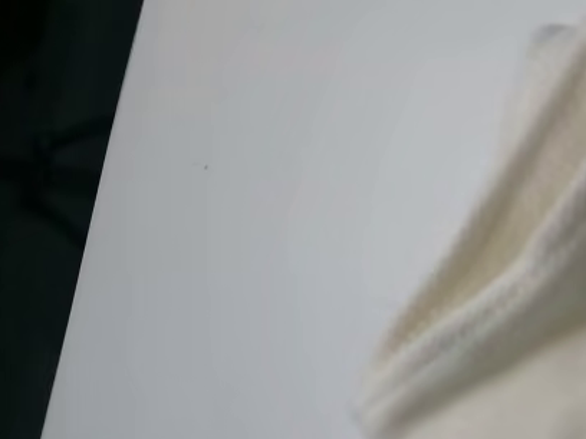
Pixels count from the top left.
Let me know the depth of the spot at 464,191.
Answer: 250 mm.
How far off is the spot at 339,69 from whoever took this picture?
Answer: 314 mm.
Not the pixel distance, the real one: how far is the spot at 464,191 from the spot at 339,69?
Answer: 85 mm.
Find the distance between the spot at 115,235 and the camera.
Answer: 461 mm.
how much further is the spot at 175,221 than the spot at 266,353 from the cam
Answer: 82 mm.
